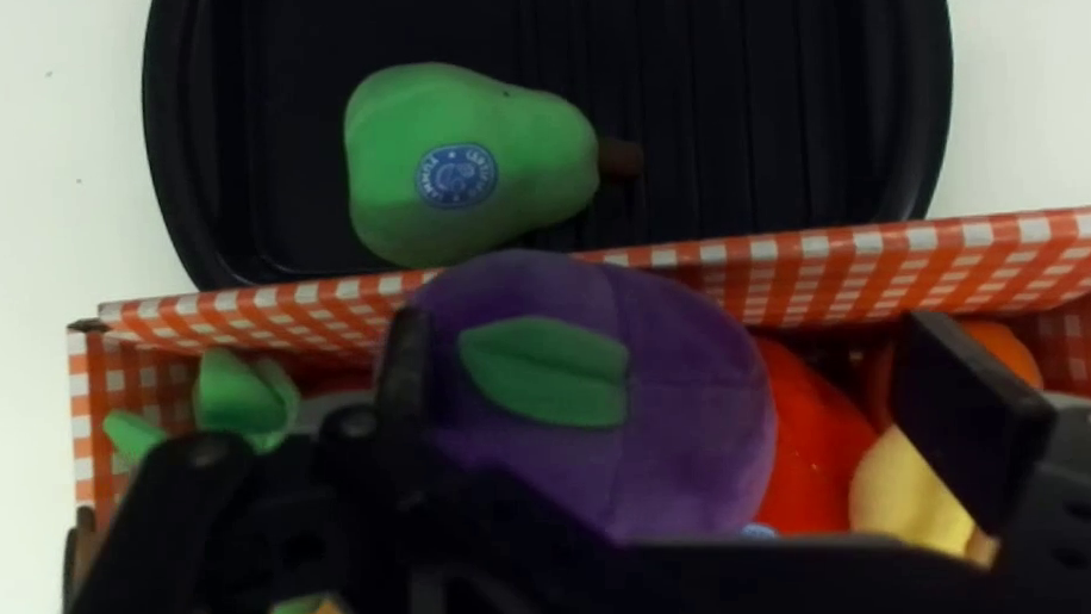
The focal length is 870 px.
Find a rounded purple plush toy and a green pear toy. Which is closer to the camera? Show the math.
Rounded purple plush toy: at (652, 463), depth: about 15.5 cm
Green pear toy: at (472, 147), depth: about 24.5 cm
Depths: 15.5 < 24.5
Answer: rounded purple plush toy
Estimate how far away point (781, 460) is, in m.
0.206
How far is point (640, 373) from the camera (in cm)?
15.8
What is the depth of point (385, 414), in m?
0.121
